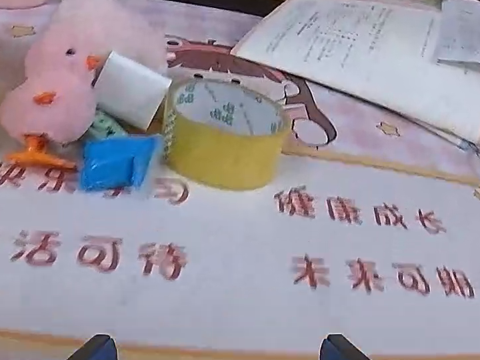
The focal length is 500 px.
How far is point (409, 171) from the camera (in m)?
0.41
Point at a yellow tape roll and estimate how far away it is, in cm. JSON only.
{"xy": [227, 137], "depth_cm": 31.6}
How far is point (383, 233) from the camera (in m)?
0.34
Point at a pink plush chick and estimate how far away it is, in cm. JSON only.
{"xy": [61, 91], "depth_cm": 28.3}
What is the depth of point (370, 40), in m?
0.51
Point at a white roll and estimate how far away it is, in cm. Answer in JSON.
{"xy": [134, 91], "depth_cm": 34.8}
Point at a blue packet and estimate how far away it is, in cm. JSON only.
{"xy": [121, 164], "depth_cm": 30.8}
